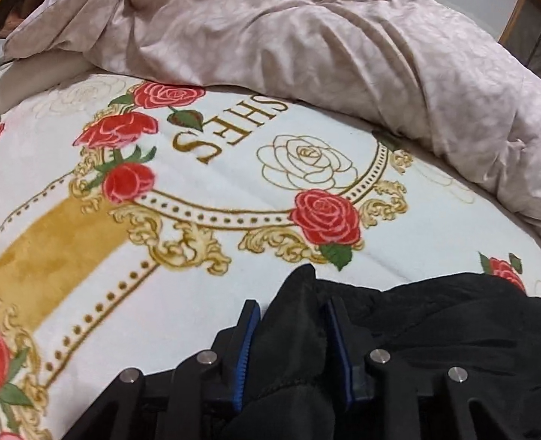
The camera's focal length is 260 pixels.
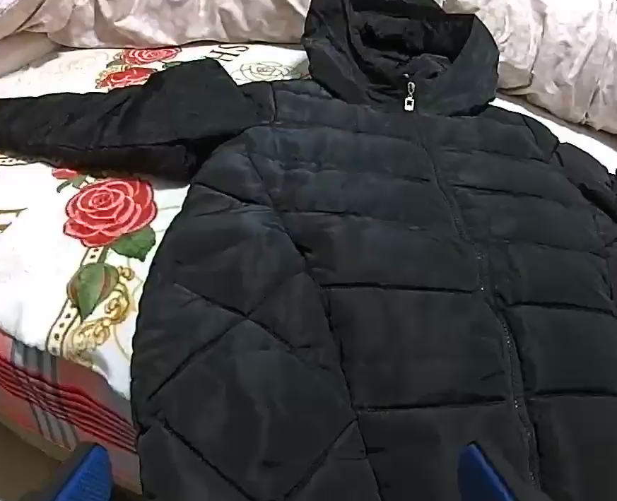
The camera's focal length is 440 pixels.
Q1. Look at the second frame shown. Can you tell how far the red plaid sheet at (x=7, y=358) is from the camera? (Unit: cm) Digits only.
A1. 28.9

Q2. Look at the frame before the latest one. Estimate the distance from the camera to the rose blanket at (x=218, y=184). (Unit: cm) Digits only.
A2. 21.8

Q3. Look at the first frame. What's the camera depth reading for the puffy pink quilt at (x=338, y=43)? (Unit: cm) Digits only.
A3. 28.6

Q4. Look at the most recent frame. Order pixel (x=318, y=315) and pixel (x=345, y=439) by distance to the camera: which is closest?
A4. pixel (x=345, y=439)

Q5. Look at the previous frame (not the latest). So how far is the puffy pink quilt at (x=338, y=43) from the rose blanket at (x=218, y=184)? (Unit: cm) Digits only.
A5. 25.4

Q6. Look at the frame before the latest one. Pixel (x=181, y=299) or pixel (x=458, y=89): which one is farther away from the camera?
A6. pixel (x=458, y=89)

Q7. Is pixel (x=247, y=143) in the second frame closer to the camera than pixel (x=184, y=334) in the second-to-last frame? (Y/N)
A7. N

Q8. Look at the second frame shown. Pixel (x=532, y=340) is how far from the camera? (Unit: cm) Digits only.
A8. 28.4

